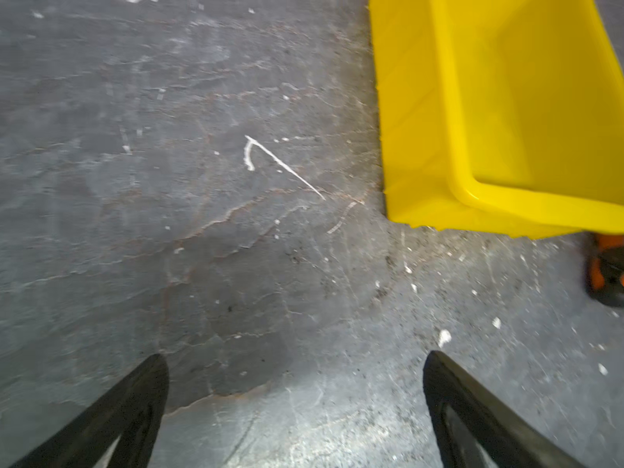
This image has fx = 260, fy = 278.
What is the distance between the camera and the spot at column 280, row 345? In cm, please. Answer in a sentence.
Looking through the camera, the spot at column 280, row 345 is about 16 cm away.
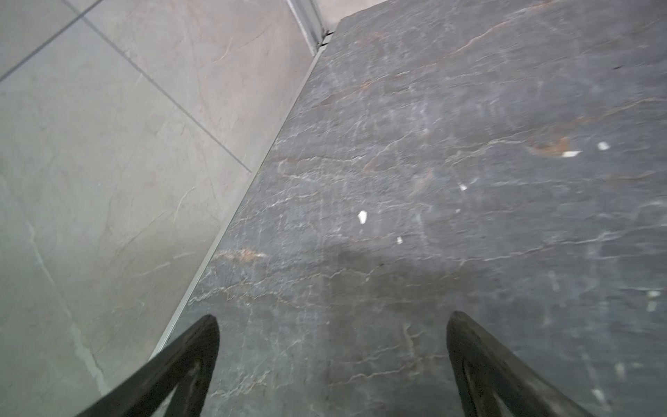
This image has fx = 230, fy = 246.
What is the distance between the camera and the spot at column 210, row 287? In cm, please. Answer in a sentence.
Looking through the camera, the spot at column 210, row 287 is about 22 cm away.
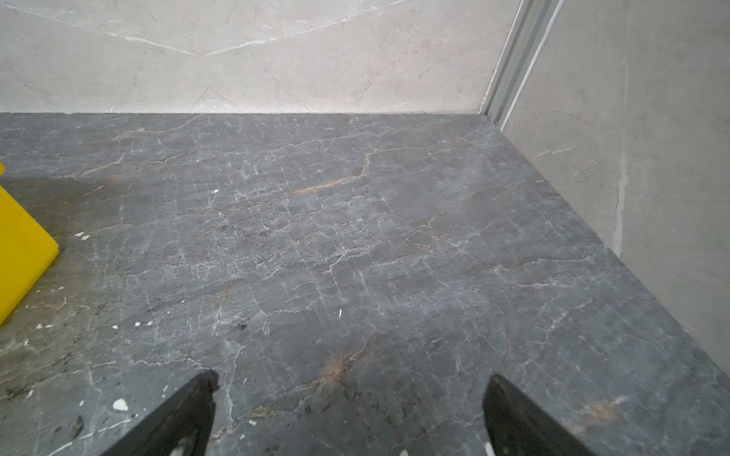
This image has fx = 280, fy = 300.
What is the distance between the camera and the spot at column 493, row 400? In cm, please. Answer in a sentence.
Looking through the camera, the spot at column 493, row 400 is about 9 cm away.
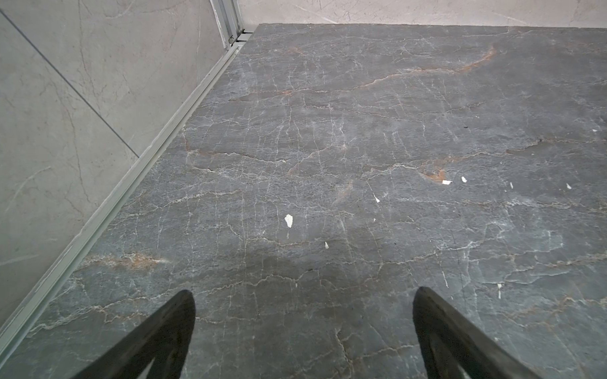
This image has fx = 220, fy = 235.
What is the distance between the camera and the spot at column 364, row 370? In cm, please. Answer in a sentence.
Looking through the camera, the spot at column 364, row 370 is about 12 cm away.
